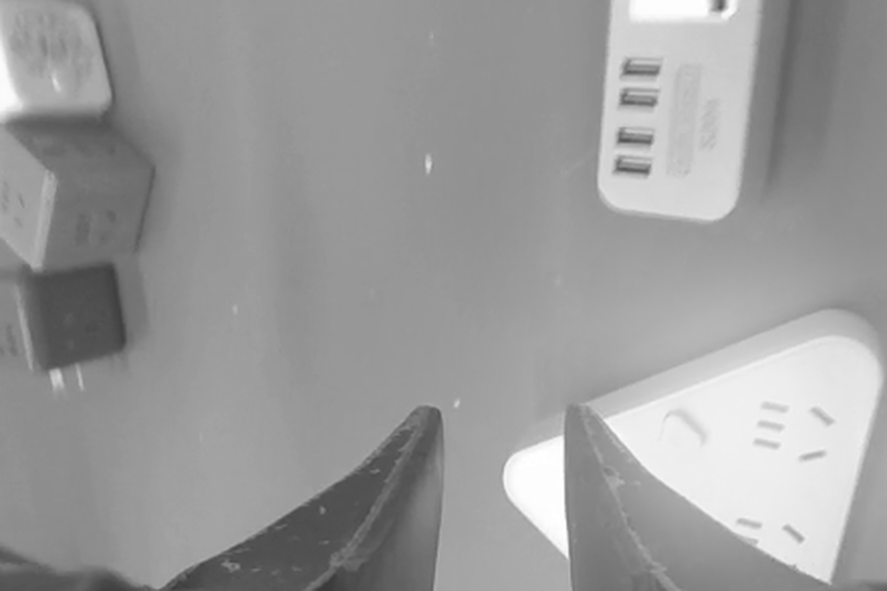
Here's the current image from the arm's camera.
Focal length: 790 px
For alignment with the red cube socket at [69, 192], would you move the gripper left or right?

left

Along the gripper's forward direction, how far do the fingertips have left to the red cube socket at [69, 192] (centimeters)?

22.5 cm

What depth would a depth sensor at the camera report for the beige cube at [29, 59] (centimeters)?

40.5 cm

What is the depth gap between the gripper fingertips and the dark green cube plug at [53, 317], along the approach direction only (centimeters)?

20.5 cm

